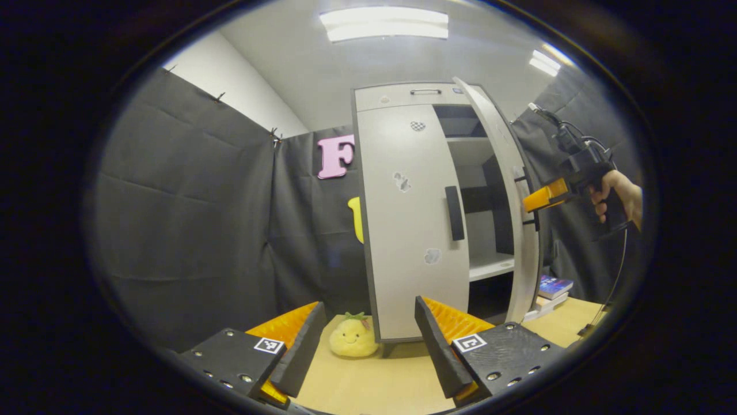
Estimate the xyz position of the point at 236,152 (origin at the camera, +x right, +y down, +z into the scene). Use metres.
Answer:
(-0.768, -0.392, 0.839)

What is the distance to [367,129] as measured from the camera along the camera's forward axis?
1.797 ft

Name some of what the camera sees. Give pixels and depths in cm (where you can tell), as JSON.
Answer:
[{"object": "wooden table", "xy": [375, 384]}, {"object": "yellow pineapple plush", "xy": [352, 337], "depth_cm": 53.2}, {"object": "black vertical handle", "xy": [454, 214], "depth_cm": 42.0}, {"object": "shelves", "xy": [489, 267], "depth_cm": 49.9}]

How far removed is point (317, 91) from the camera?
1.981 meters

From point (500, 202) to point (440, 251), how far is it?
1.458 ft

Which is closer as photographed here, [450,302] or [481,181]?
[450,302]

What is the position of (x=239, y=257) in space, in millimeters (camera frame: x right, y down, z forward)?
(-687, 287, 794)

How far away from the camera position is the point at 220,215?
0.715 m

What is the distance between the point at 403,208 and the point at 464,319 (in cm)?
40.5

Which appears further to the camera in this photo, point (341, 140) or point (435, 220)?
point (341, 140)

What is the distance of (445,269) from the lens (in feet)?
1.445

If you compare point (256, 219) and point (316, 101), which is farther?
point (316, 101)

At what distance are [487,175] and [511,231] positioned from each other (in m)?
0.312

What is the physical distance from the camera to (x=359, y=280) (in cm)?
108.1

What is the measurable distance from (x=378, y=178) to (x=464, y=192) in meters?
0.474

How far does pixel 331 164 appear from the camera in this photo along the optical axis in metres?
1.223

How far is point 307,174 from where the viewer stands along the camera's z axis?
1.203 m

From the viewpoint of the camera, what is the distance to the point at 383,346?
1.711 ft
